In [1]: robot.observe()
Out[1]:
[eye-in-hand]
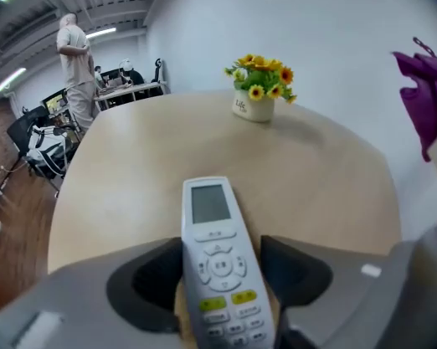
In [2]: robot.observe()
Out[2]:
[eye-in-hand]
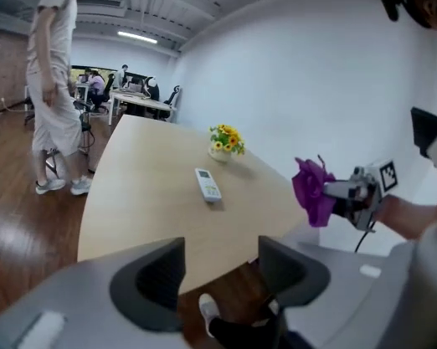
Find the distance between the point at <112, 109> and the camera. 198.8 cm
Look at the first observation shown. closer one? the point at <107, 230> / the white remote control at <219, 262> the white remote control at <219, 262>
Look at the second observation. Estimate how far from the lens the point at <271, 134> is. 94.8 cm
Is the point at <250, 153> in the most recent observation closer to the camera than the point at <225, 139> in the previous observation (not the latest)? no
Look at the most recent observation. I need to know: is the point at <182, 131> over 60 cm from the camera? yes
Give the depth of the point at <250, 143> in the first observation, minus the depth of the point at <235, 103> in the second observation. -106.9 cm
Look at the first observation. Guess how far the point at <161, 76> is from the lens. 224.8 cm
